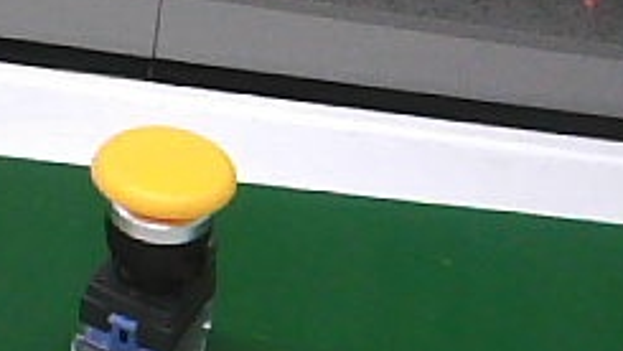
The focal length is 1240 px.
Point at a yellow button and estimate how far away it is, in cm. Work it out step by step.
Location: (158, 171)
Edges: (92, 175), (235, 175)
Size in the image = 235 − 92 = 143 px
Physical size ≈ 3.8 cm
Depth = focal length × physical size / size in the image = 1240 × 3.8 / 143 = 33.0 cm
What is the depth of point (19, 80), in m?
0.608
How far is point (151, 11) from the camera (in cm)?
61.1
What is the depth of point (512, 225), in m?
0.467
